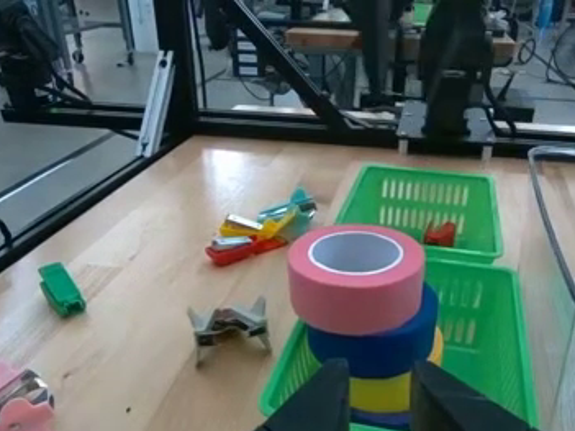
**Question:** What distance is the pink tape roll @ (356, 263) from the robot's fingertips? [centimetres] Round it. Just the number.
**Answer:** 14

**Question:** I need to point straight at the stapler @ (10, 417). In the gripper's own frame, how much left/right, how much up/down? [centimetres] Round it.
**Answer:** 17 to the left and 9 down

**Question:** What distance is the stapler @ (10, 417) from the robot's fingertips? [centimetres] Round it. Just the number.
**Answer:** 23

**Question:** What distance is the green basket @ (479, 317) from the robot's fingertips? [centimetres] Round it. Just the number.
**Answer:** 24

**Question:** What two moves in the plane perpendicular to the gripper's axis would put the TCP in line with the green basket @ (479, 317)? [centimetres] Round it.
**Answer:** 8 to the right and 7 down

